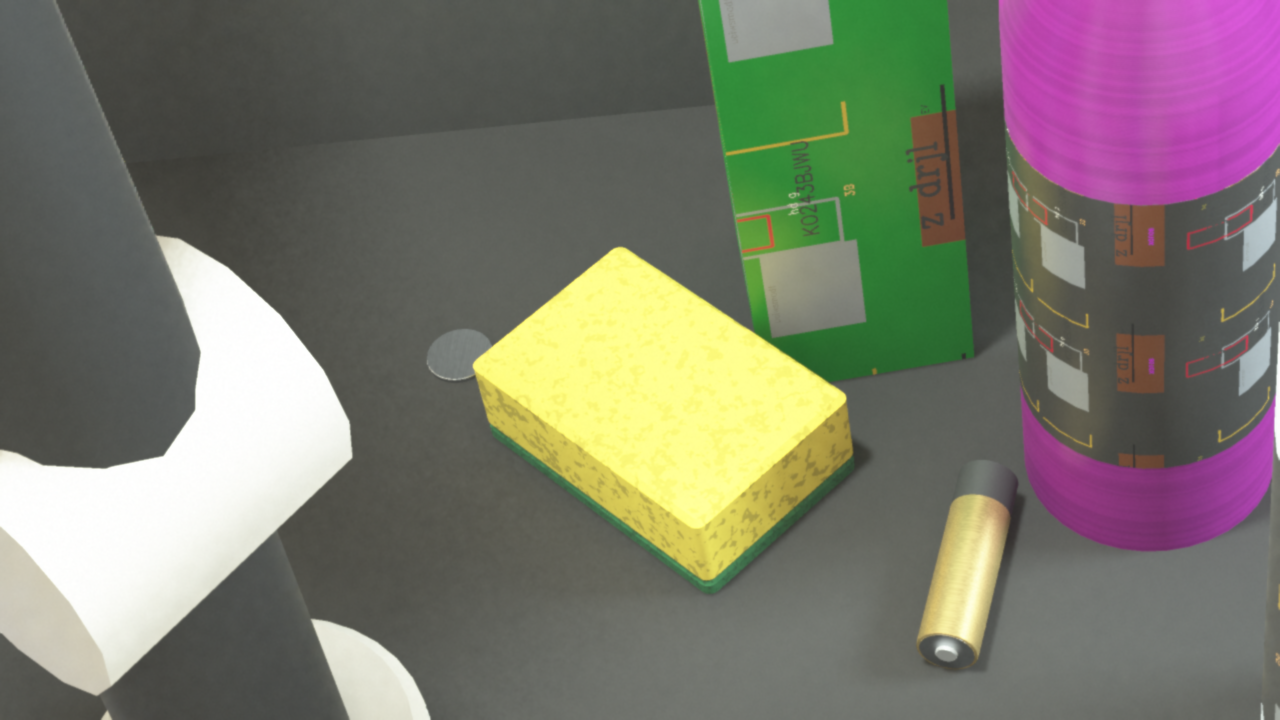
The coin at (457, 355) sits 36.8 inches from the camera.
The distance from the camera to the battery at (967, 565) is 32.7 inches.
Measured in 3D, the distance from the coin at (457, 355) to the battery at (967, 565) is 7.8 inches.
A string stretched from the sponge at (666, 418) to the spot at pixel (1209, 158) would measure 8.1 inches.
